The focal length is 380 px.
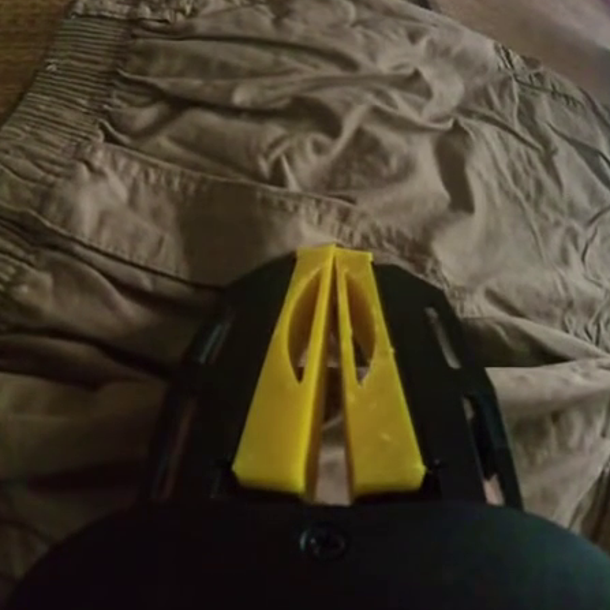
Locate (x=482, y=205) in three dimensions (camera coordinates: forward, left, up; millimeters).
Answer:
(271, -138, 76)

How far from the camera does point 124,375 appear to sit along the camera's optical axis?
17.2 centimetres

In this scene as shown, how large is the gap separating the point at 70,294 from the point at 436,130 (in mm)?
272

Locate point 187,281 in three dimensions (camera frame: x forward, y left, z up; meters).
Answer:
(0.185, 0.058, 0.011)

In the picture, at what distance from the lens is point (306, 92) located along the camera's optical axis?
227mm

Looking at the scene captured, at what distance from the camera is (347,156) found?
22.8 cm

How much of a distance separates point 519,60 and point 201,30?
1.165 feet

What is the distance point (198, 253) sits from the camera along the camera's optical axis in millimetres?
189

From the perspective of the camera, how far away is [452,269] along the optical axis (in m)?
0.25

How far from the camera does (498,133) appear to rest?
29.5 centimetres

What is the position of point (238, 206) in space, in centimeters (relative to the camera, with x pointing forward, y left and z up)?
(19.7, 3.6, 5.1)

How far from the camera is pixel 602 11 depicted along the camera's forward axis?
66.4cm

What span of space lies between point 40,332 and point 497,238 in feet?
0.99

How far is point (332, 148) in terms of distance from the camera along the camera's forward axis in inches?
8.86

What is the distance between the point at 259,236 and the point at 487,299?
166 mm

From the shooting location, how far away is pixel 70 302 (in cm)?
16.5
